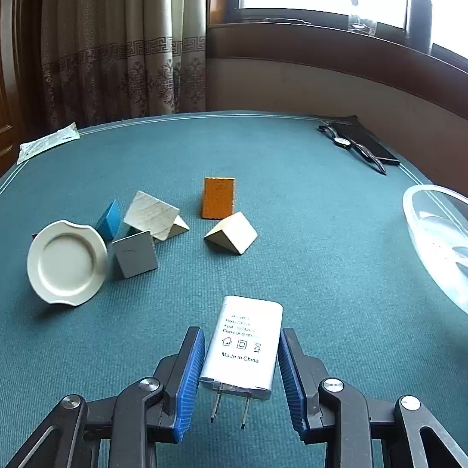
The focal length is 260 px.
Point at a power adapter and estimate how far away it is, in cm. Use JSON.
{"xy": [242, 351], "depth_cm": 10.4}
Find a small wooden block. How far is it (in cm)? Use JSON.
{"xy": [218, 190], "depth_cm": 24.9}
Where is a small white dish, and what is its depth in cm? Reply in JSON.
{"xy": [67, 254], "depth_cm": 16.6}
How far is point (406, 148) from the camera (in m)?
0.50
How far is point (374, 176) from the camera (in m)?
0.34
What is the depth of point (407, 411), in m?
0.06
